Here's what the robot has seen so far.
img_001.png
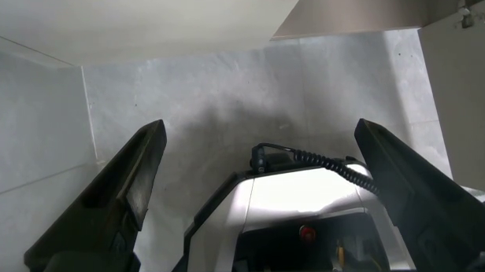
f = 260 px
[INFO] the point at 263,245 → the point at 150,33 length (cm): 40
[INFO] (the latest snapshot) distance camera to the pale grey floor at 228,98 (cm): 68
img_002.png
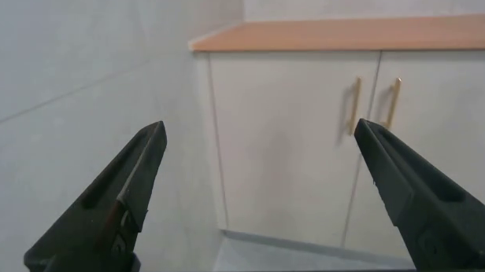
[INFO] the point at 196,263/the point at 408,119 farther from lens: point at 196,263
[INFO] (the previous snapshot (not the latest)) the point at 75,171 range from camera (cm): 56
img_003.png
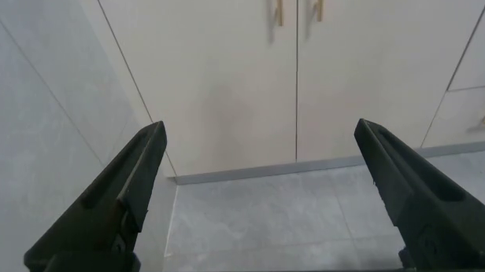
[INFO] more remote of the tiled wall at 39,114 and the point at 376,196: point at 376,196
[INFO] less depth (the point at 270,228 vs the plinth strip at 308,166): point at 270,228
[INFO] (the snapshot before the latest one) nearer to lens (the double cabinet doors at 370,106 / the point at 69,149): point at 69,149
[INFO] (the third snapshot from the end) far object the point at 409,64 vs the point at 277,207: point at 409,64
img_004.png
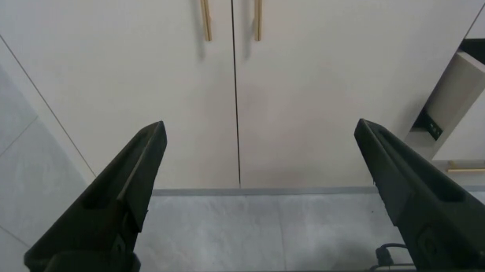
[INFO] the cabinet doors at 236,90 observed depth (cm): 52
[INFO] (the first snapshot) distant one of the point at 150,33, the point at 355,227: point at 355,227
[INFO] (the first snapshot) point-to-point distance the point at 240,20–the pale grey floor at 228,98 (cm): 32
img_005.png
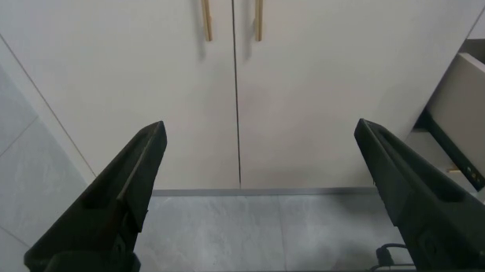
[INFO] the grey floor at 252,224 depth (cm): 78
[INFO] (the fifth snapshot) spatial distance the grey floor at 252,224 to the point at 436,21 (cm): 65
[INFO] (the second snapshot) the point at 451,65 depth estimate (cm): 54
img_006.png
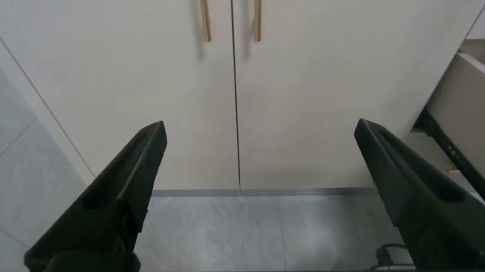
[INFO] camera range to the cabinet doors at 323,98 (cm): 53
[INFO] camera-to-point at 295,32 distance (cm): 44
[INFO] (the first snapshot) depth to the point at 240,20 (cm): 37
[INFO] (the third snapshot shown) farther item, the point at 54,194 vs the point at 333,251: point at 333,251
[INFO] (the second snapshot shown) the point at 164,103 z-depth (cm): 58
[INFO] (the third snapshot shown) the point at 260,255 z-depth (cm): 75
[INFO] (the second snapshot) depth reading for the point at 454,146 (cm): 63
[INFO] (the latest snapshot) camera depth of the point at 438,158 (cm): 66
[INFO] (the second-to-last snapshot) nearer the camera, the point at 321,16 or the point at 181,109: point at 321,16
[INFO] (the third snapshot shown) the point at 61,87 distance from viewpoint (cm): 45
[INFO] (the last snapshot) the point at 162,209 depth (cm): 82
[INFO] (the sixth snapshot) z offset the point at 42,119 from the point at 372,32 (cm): 12
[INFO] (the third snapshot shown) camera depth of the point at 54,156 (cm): 42
